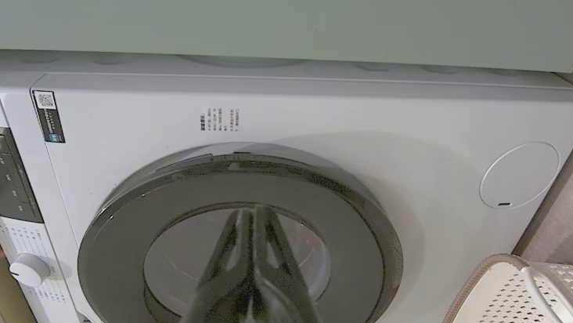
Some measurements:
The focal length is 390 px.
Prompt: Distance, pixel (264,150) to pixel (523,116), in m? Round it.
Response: 0.33 meters

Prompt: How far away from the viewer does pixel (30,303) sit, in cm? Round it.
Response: 64 centimeters

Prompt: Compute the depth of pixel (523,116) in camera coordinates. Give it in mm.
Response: 510 millimeters

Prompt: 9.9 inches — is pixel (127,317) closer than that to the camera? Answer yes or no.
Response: no

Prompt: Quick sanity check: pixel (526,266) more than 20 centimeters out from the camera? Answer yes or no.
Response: yes

